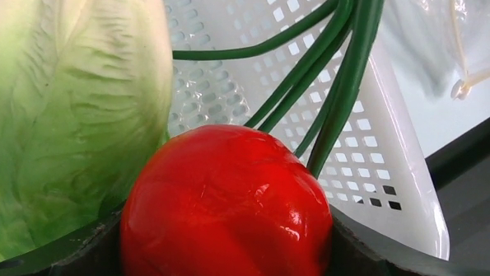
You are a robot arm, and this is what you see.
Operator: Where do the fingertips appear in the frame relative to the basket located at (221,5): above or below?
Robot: Below.
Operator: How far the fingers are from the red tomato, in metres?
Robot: 0.058
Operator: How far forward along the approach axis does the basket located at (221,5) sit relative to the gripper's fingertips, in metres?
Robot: 0.129
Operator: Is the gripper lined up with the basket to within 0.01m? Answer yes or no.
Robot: No.
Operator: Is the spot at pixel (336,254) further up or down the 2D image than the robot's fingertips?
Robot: Down.
